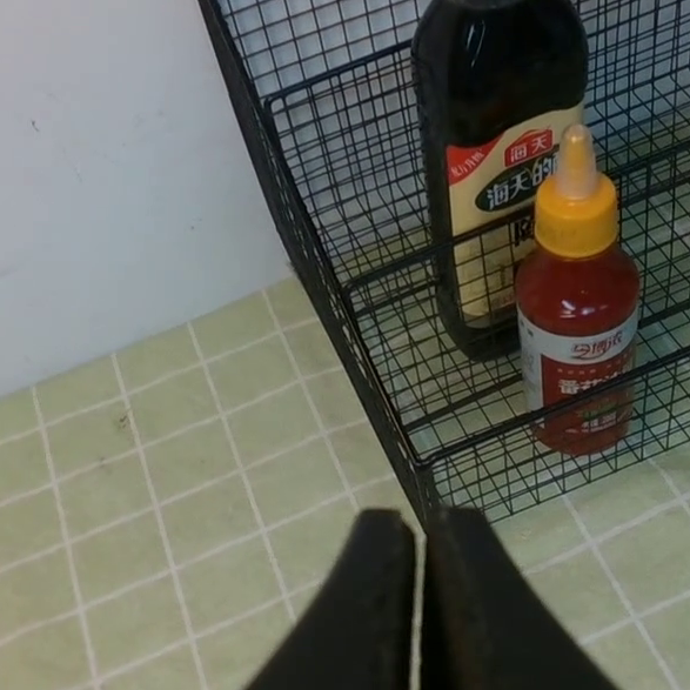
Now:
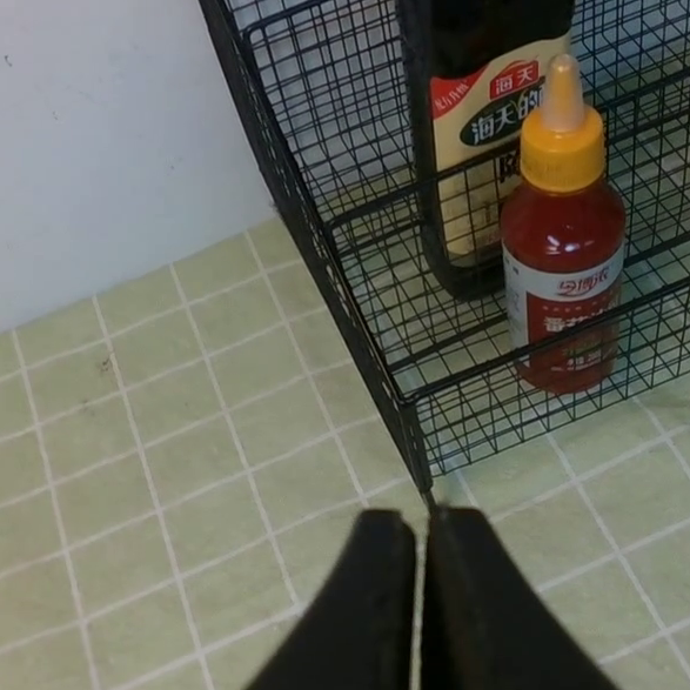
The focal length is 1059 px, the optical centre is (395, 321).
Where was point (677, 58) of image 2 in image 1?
[689, 123]
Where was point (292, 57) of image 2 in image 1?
[311, 123]
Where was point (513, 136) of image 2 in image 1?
[527, 202]
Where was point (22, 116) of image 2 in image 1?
[48, 179]
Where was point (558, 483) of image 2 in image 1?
[573, 545]
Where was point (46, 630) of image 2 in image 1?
out of view
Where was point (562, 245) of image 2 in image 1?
[577, 309]
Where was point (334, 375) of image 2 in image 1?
[349, 434]
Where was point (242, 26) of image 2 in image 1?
[263, 94]
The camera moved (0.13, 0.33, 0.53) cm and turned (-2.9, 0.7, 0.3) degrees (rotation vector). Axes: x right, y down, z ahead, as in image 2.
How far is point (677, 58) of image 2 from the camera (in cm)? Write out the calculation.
In image 1: (689, 123)
Lens distortion: small
Corrected for the turn = (689, 123) rotated by (2.9, -0.7, -0.3) degrees = (677, 66)
Shift in y = 66 − 58 = 8 px, too small to triangulate
Estimated depth ≈ 67.7 cm
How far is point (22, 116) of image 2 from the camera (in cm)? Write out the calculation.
In image 1: (48, 179)
Lens distortion: small
Corrected for the turn = (48, 179) rotated by (2.9, -0.7, -0.3) degrees = (30, 125)
Shift in y = 125 − 116 = 9 px, too small to triangulate
Estimated depth ≈ 52.7 cm
